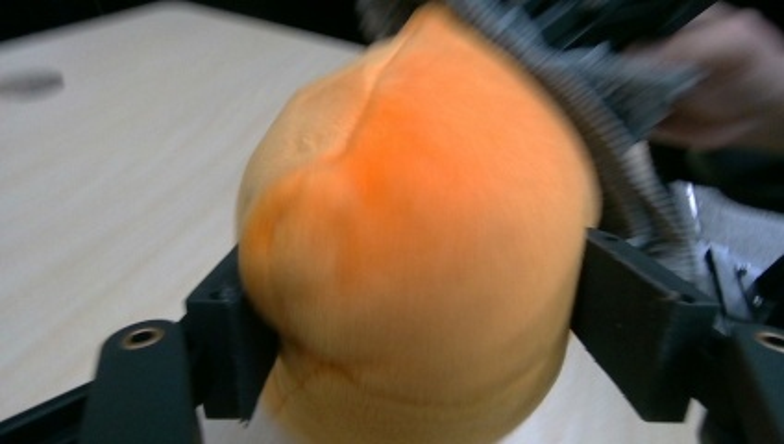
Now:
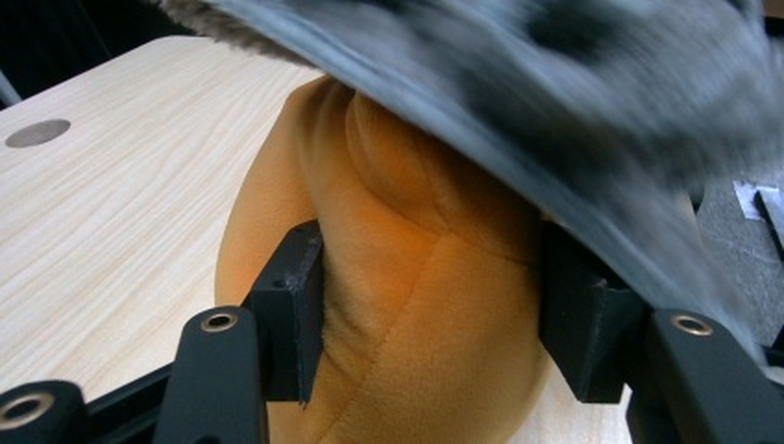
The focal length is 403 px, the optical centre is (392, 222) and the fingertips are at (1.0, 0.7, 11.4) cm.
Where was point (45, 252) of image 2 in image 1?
[29, 217]
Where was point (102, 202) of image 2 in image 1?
[96, 170]
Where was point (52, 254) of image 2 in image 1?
[37, 220]
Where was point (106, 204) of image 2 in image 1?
[100, 173]
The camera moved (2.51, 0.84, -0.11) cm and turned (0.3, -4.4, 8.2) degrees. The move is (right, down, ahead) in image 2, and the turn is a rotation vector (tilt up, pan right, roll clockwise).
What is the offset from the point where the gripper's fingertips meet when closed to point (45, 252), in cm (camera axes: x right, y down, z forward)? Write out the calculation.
Match in image 1: (29, 217)
Lens distortion: small
Without the rotation = (29, 217) rotated by (-0.3, 4.4, -8.2) degrees = (84, 266)
Shift in x = 84 - 45 = 39 px
Pixels from centre = 84 - 392 = -308 px
Depth = (focal length · move right - pixels from centre · move ahead) / shift = (403 · 2.51 - (-308) · (-0.11)) / 39 = (1011.53 - 33.88) / 39 = 977.65 / 39 = 25.1 cm
Right of the camera ≈ -21.9 cm
Down from the camera ≈ 1.9 cm
From the fingertips = (right, down, depth) - fingertips = (-21.9, 1.9, 25.1) - (1.0, 0.7, 11.4) = (-22.9, 1.2, 13.7) cm
Would closing now pinch that exact spot? no
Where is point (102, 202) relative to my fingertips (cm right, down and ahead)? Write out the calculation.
Match in image 1: (96, 170)
Lens distortion: small
Without the rotation = (96, 170) rotated by (-0.3, 4.4, -8.2) degrees = (137, 213)
Shift in x = 137 - 102 = 35 px
Pixels from centre = 137 - 392 = -255 px
Depth = (focal length · move right - pixels from centre · move ahead) / shift = (403 · 2.51 - (-255) · (-0.11)) / 35 = (1011.53 - 28.05) / 35 = 983.48 / 35 = 28.1 cm
Right of the camera ≈ -20.4 cm
Down from the camera ≈ -1.4 cm
From the fingertips = (right, down, depth) - fingertips = (-20.4, -1.4, 28.1) - (1.0, 0.7, 11.4) = (-21.4, -2.1, 16.7) cm
Would closing now pinch that exact spot? no
